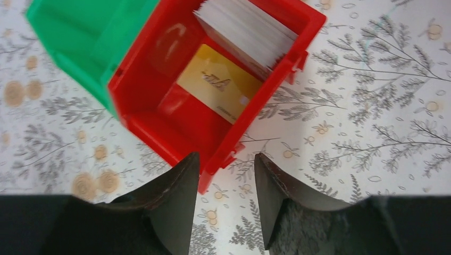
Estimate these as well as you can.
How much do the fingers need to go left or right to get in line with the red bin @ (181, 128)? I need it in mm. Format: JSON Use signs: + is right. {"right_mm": -52}
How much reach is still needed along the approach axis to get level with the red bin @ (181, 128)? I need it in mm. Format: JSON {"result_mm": 87}
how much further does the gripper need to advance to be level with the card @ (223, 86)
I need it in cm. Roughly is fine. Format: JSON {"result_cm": 12}
